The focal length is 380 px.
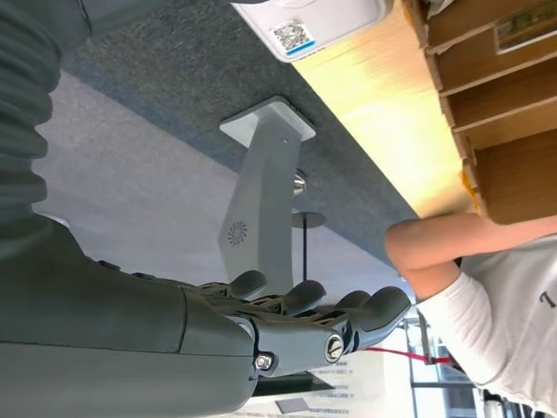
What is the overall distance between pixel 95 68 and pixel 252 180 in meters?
0.672

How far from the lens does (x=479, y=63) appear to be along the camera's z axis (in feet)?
0.644

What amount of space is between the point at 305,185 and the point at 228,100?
0.789 m

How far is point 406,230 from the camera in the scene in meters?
0.603

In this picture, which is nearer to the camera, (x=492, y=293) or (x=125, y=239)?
(x=492, y=293)

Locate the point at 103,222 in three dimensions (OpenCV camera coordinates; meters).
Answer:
(-1.249, 0.097, 2.726)

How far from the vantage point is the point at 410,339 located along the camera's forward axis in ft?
19.131

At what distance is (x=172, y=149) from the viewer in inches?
71.19

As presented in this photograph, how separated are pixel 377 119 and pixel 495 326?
54.3cm

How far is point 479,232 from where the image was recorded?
526mm

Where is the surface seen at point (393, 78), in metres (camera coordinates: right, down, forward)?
(0.101, -0.113, 0.322)

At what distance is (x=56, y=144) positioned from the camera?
1.797 metres

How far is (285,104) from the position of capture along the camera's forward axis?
4.740 feet

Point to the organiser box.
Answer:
(554, 104)

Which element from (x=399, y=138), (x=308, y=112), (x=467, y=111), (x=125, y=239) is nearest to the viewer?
(x=467, y=111)

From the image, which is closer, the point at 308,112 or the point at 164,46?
the point at 164,46

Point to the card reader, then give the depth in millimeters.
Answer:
(319, 23), 238 millimeters

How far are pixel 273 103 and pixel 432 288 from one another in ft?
3.299

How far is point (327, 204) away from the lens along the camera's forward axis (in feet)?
7.791
